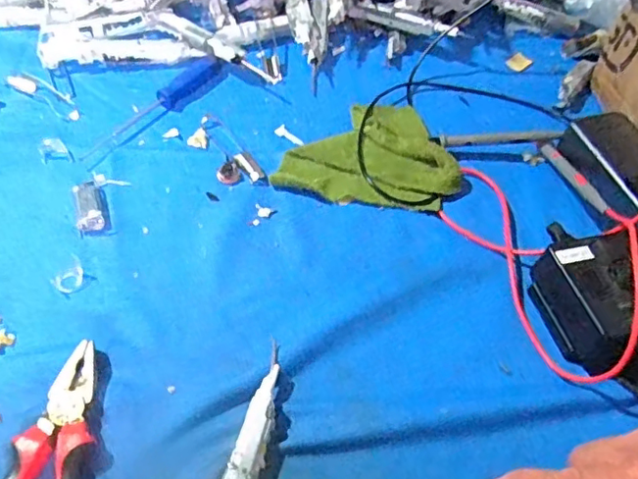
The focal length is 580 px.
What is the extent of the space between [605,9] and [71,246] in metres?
0.59

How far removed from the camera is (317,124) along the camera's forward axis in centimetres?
54.3

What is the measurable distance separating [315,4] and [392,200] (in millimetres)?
252

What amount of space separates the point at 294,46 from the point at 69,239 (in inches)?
12.12

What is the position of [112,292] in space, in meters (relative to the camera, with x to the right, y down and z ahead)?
(-0.152, 0.039, 0.419)

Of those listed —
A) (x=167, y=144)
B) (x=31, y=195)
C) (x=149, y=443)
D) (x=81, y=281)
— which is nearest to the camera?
(x=149, y=443)

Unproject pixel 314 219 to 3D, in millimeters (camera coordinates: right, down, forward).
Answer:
(-4, -16, 474)

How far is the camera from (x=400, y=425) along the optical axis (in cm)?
37.7

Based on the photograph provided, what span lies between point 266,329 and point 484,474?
0.16 meters

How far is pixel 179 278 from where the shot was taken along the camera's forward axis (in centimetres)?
42.9

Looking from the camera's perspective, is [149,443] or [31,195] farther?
[31,195]

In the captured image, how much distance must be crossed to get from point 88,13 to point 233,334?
0.41 meters

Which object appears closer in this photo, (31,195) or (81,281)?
(81,281)

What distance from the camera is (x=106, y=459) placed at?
0.35m

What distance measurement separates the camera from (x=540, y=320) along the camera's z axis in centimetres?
43.3

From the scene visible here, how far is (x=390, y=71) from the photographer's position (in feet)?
1.98

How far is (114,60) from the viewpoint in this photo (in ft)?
1.88

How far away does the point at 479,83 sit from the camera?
23.89 inches

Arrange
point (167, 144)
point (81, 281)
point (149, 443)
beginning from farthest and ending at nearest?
point (167, 144)
point (81, 281)
point (149, 443)

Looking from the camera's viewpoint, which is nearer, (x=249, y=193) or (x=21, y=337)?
(x=21, y=337)

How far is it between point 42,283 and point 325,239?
8.53 inches

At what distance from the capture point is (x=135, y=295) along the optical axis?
418 millimetres

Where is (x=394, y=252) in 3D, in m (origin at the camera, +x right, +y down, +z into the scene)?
(0.059, 0.010, 0.463)
